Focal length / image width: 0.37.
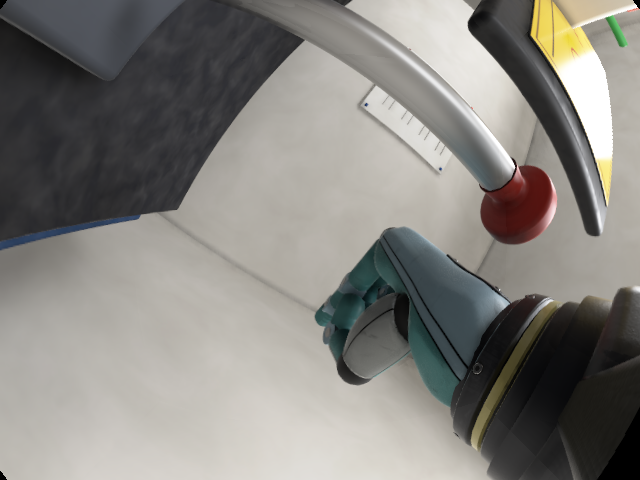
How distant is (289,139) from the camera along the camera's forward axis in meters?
1.35

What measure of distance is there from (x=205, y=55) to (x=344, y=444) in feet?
3.12

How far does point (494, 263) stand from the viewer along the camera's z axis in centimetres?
160.5

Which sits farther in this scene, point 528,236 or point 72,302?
point 72,302

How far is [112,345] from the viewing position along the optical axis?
0.38 meters

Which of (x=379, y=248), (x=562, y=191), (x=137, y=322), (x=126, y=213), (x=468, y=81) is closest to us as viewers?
(x=379, y=248)

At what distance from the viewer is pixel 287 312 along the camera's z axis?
1.28 meters

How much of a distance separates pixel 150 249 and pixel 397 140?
1.58m

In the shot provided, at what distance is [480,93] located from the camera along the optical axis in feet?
4.89

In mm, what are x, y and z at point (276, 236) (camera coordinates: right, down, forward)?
(-266, -21, 1436)

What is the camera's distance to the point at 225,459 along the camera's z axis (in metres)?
0.32

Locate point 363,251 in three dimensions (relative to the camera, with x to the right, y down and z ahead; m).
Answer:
(0.285, 0.075, 1.540)

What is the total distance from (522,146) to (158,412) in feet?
9.92

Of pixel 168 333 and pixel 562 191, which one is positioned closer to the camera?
pixel 168 333

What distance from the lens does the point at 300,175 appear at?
139.7 cm

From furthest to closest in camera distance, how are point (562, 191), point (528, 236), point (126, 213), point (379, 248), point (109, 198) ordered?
point (562, 191), point (126, 213), point (109, 198), point (379, 248), point (528, 236)

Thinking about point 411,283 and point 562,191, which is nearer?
point 411,283

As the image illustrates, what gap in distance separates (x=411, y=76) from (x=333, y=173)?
141.0 centimetres

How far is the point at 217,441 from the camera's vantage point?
35.1 centimetres

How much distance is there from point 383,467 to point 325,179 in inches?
56.90

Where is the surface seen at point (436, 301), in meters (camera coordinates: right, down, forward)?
(0.041, 0.022, 0.075)

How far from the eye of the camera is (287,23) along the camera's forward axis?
0.195 feet

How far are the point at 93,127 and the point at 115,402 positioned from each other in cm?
48.7
